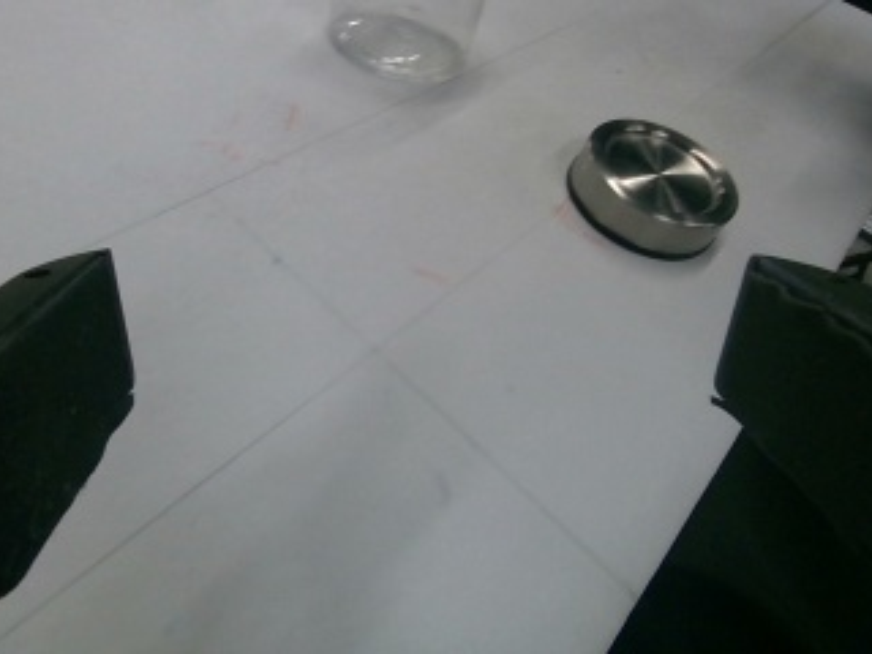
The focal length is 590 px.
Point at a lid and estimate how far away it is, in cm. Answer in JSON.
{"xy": [652, 189], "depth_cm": 25.4}
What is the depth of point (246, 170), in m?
0.238
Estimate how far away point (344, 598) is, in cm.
15.3
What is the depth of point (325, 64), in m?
0.294
